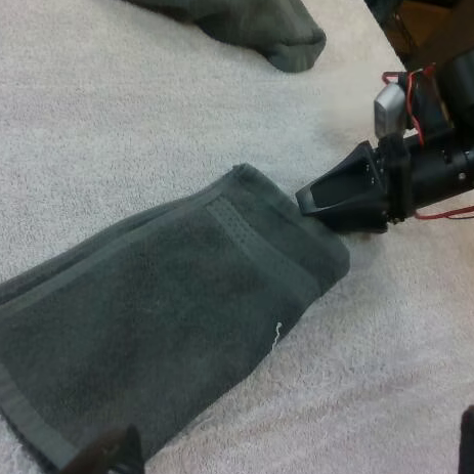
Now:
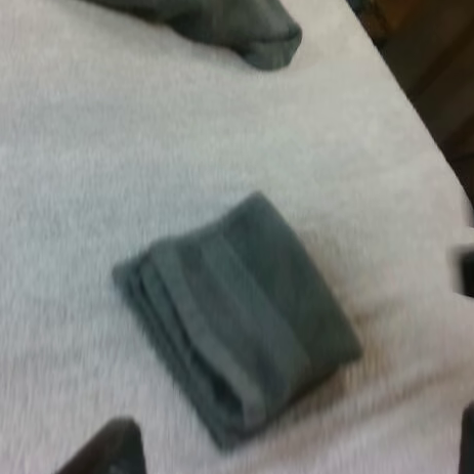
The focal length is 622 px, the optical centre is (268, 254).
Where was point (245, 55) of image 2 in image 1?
[269, 57]
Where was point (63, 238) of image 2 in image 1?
[93, 214]
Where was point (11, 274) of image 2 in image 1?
[44, 245]
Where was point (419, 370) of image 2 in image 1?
[428, 359]
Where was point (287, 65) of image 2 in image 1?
[310, 68]
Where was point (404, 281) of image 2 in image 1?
[417, 274]
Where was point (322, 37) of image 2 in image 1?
[345, 42]
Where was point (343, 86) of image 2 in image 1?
[363, 88]
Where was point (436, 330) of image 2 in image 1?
[446, 323]
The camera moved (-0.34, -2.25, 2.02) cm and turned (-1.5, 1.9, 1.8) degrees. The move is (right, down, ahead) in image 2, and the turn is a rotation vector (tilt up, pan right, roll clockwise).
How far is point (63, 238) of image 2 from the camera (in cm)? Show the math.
In image 1: (93, 214)
Lens distortion: small
With the camera's turn undone = (93, 214) rotated by (1.5, -1.9, -1.8) degrees = (69, 203)
Disparity in y = 203 - 238 = -35 px
Pixels from centre = 203 - 254 = -51 px
Depth = (focal length * move down - pixels from centre * move ahead) / disparity = (622 * (-2.25) - (-51) * 2.02) / (-35) = (-1399.5 - (-103.02)) / (-35) = -1296.48 / (-35) = 37.0 cm
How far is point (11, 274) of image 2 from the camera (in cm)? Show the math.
In image 1: (44, 245)
Lens distortion: small
With the camera's turn undone = (44, 245) rotated by (1.5, -1.9, -1.8) degrees = (20, 236)
Disparity in y = 236 - 274 = -38 px
Pixels from centre = 236 - 254 = -18 px
Depth = (focal length * move down - pixels from centre * move ahead) / disparity = (622 * (-2.25) - (-18) * 2.02) / (-38) = (-1399.5 - (-36.36)) / (-38) = -1363.14 / (-38) = 35.9 cm
